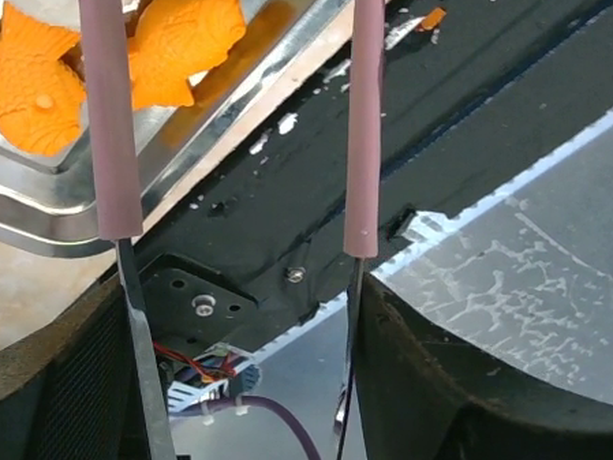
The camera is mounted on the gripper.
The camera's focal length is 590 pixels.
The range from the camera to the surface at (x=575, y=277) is 38 centimeters.
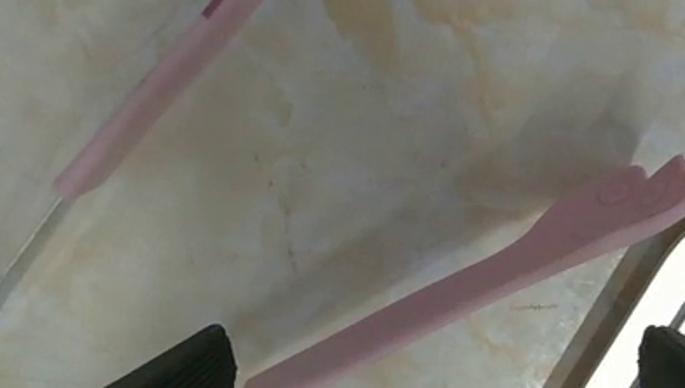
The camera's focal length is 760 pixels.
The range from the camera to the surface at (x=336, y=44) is 19 centimeters.
